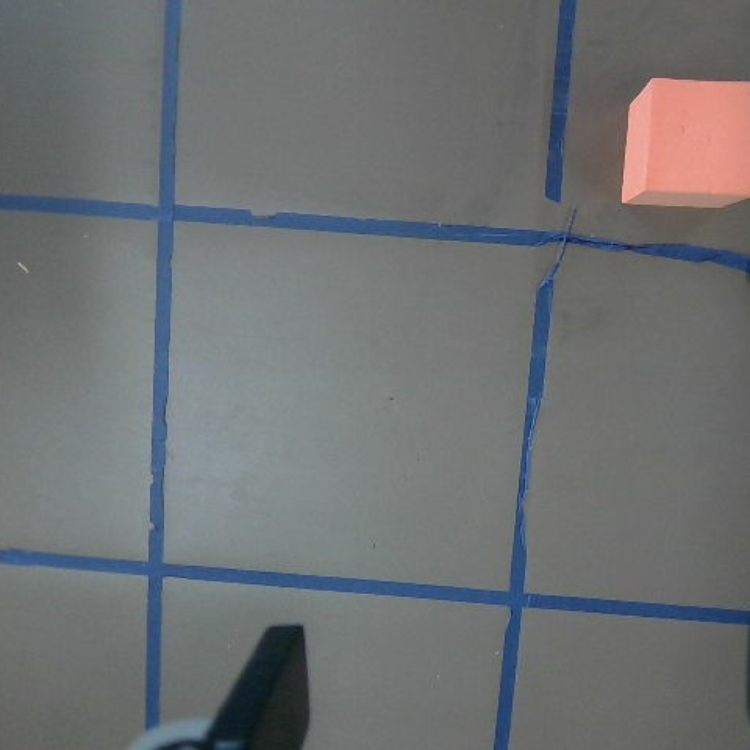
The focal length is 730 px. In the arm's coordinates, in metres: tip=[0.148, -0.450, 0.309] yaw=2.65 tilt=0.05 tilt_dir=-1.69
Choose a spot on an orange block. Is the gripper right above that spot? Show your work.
Orange block: pixel (692, 133)
Where the gripper would land: (500, 438)
Offset right in the image ~ 0.105 m
Offset up in the image ~ 0.174 m
Image right, in the arm's axes = (cos(yaw), sin(yaw)) = (cos(2.65), sin(2.65)) = (-0.882, 0.472)
Image up, in the arm's axes = (-sin(yaw), cos(yaw)) = (-0.472, -0.882)
Move = offset right * image right + offset up * image up = 0.105 * (-0.882, 0.472) + 0.174 * (-0.472, -0.882) = (-0.175, -0.104) m
New position = tip + move = (0.148, -0.450) + (-0.175, -0.104) = (-0.027, -0.554) m
Distance to move = sqrt((-0.175)**2 + (-0.104)**2) = 0.204 m
Lined up (within 0.02 m)? 0.204 >= 0.02, so no
